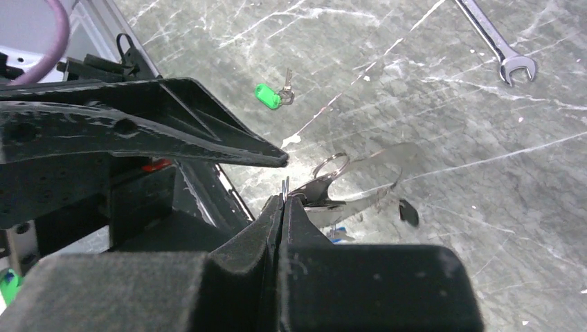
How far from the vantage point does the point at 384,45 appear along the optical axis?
0.38 metres

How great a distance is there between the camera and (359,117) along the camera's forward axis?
1.296ft

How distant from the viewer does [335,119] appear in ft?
1.34

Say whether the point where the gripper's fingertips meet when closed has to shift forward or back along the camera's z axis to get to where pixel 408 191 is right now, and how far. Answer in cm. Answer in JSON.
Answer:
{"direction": "forward", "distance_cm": 22.4}

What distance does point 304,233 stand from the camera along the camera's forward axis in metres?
0.09

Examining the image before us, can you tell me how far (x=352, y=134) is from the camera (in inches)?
15.72

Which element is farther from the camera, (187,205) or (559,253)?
(187,205)

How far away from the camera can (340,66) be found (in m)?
0.40

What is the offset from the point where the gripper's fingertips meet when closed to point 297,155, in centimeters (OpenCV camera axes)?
(0.4, -3.1, 28.1)

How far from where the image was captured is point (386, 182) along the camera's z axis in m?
0.38

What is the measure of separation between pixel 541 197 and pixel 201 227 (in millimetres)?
348

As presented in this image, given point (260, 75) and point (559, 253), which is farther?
point (260, 75)

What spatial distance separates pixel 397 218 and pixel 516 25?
0.833ft

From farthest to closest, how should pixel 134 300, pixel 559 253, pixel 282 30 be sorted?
pixel 282 30
pixel 559 253
pixel 134 300

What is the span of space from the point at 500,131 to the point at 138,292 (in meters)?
0.39

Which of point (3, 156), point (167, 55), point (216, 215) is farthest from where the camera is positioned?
point (167, 55)

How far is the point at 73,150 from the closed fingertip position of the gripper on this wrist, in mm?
93

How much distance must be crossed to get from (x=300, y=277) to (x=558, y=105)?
0.40m

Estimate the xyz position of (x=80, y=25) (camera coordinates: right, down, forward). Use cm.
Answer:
(-45.0, -28.6, 61.3)

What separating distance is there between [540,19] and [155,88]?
15.24 inches

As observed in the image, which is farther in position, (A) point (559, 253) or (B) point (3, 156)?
(A) point (559, 253)

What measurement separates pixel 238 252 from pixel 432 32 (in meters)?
0.38

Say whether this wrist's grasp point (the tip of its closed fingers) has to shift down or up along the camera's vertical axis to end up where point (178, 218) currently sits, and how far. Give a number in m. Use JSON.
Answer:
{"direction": "down", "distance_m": 0.021}

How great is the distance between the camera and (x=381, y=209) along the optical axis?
386 mm

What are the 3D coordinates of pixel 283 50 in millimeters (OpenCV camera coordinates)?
(-23, -166, 437)

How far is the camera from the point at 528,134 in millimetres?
323

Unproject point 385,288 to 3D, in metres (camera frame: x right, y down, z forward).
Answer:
(0.009, 0.013, 0.031)
